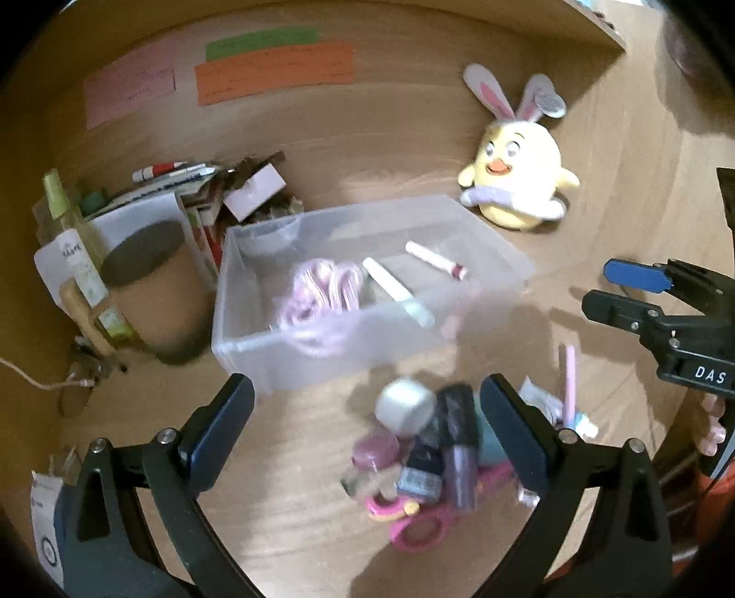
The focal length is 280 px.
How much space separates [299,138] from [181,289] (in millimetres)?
260

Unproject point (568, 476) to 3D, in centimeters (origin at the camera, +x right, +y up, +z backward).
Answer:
(4.9, -4.3, -4.5)

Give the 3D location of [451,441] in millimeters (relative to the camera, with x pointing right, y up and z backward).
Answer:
(52, -89, -154)

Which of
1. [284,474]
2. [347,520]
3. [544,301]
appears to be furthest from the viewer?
[544,301]

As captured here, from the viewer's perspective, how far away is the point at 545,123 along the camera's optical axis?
1.131ft

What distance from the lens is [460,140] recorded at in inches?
16.35

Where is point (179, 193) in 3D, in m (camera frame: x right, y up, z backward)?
(-0.179, 0.100, -0.213)

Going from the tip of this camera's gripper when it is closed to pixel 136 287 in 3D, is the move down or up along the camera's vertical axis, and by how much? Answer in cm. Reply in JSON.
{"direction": "up", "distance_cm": 4.3}

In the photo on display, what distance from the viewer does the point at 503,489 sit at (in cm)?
15.0

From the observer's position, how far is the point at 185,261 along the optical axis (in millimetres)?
203

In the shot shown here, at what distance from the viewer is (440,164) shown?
0.44m

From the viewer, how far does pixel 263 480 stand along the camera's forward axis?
0.16 m

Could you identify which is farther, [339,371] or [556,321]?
[556,321]

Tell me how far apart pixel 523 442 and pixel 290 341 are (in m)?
0.14

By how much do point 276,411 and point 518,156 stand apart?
42.9 centimetres

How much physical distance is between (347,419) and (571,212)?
0.47 m

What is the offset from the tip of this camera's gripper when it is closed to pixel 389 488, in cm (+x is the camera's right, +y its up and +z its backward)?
(1.4, -8.6, -1.9)

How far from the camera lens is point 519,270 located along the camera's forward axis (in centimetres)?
21.5

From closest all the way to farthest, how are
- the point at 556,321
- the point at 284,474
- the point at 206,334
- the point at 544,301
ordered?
the point at 284,474 → the point at 206,334 → the point at 556,321 → the point at 544,301

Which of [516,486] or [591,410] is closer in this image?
[516,486]

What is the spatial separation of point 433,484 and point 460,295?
0.14 metres

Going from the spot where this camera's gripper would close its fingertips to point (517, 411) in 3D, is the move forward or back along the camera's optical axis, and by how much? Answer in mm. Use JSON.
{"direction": "back", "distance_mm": 53}

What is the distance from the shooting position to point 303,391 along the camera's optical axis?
22.0cm

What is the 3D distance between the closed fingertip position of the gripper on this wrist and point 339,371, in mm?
97

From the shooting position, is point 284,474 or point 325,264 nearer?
point 284,474

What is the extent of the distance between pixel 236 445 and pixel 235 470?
0.02 m

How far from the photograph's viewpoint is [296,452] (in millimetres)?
180
